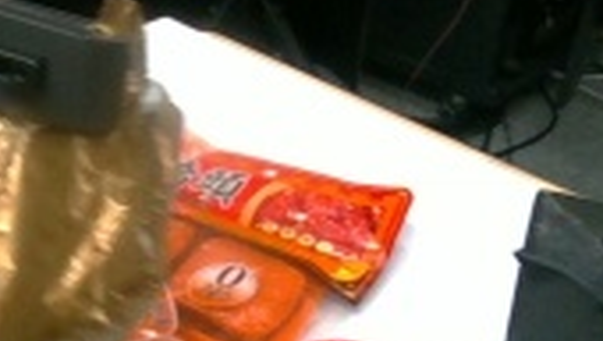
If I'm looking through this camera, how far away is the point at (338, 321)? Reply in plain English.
I'd estimate 41.1 cm.

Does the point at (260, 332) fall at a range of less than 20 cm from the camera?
nope

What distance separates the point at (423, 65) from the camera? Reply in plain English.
Looks like 172.5 cm.

